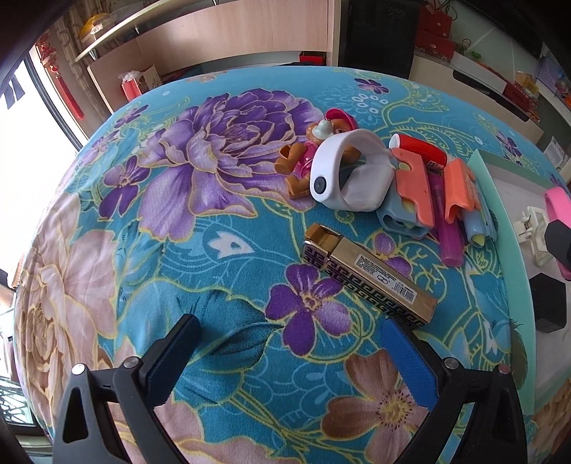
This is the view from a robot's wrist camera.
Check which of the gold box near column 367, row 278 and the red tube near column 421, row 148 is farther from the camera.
the red tube
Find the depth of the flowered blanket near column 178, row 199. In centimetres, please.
~15.1cm
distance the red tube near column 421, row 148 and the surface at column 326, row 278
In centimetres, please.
~13.6cm
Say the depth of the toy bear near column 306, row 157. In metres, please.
~0.133m
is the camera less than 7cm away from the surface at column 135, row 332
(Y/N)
N
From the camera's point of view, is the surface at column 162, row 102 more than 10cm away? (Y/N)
Y
